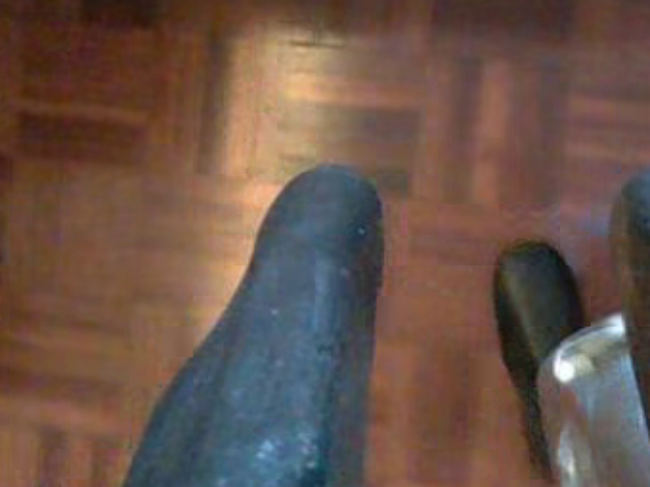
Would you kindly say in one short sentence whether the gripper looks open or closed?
The gripper looks open.
Please give distance of the surface at (x=316, y=228) from the surface at (x=555, y=291). (Unit: cm)
56 centimetres
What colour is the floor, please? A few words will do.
Reddish brown
Depth of the parquet floor seen at (x=77, y=212) from the viewer, in cm?
74 centimetres
Would the surface at (x=316, y=228) be more than 17 centimetres from the camera in this shot? Write 1 for yes and 0 for no.
0
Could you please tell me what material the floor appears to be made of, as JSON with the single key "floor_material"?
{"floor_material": "wood"}
How far apart, point to point, are the parquet floor seen at (x=77, y=212) and the surface at (x=283, y=317), in cm?
71 centimetres
